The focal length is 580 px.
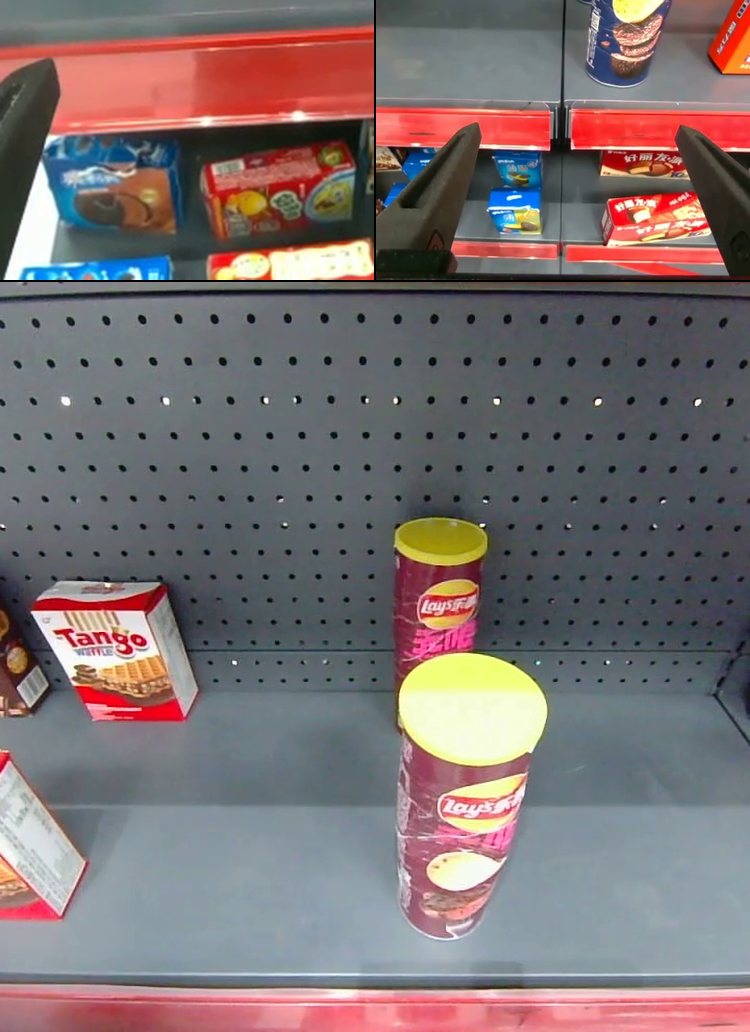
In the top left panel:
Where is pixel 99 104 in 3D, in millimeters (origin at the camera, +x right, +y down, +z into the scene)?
(-36, -15, 247)

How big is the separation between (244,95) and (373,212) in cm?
39.7

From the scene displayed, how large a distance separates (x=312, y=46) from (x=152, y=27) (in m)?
0.067

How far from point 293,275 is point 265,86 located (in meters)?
0.285

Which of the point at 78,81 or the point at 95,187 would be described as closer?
the point at 78,81

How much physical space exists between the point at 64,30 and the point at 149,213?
1.240ft

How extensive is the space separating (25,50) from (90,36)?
2.7 cm

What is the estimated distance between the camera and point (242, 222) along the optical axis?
1.907 feet

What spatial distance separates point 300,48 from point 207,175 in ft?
1.083

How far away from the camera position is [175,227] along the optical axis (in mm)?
611

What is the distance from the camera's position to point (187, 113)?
24.7cm

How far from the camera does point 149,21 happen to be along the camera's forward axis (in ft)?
0.785

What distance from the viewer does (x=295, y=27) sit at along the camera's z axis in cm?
24.0

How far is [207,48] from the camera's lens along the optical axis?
0.233 m

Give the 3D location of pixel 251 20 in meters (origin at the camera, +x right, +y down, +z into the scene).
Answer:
(0.027, -0.050, 0.239)

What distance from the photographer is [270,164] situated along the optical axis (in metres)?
0.551

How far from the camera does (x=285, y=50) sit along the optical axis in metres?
0.233

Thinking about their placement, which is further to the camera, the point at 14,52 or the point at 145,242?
the point at 145,242

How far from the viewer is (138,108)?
0.805ft

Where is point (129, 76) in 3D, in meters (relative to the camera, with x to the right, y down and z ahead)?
(-0.023, -0.026, 0.241)
